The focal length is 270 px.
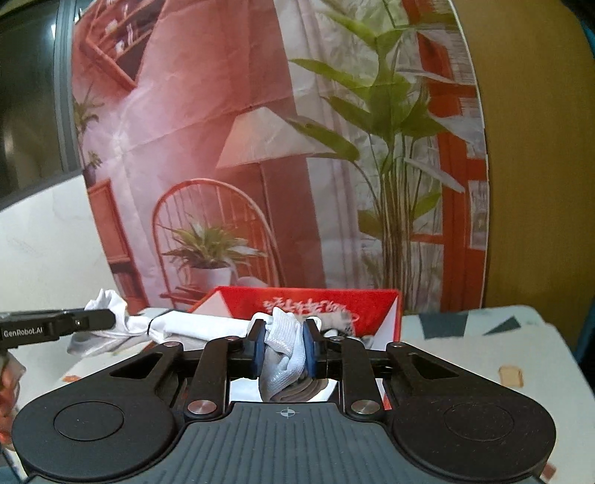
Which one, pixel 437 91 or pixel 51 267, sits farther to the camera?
pixel 51 267

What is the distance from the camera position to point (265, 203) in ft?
2.163

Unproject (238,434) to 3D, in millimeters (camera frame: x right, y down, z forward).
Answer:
(-9, 36, 49)

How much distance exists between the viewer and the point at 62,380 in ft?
1.501

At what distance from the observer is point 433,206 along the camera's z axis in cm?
52.2

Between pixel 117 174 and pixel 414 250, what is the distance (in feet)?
2.999

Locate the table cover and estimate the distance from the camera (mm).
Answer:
[483,354], 351 mm

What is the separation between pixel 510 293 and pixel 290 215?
0.571 metres

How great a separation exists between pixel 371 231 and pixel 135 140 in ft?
2.371

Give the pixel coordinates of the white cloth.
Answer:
(193,328)

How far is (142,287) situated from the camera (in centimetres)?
95.5

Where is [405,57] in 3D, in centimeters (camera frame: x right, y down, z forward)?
(24.6, -41.1, 41.5)

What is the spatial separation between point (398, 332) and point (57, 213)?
1.372m

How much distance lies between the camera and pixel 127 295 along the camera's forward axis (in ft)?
3.328

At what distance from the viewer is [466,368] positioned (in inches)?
13.40

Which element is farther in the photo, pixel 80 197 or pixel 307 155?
pixel 80 197

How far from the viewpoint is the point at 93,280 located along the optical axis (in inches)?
43.86

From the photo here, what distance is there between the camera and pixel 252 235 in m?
0.707

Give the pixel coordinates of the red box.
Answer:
[335, 298]

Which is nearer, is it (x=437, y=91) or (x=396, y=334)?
(x=396, y=334)
